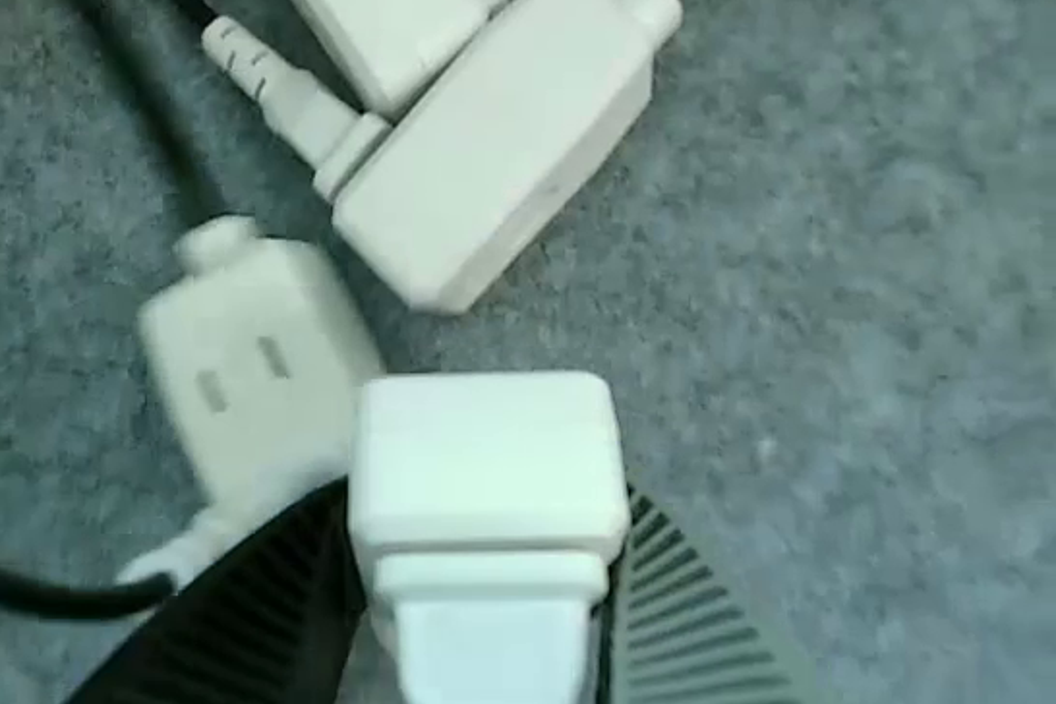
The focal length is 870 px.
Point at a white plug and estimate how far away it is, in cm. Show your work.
Location: (507, 136)
Edge pixels: (453, 66), (581, 183)
Size in pixels = sqrt((581 - 453)^2 + (183 - 66)^2) = 173 px
Actual size: about 2.6 cm
Distance = focal length * actual size / size in pixels = 870 * 2.6 / 173 = 13.1 cm
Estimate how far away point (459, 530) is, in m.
0.106
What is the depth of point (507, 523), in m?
0.105
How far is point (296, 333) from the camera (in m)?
0.134
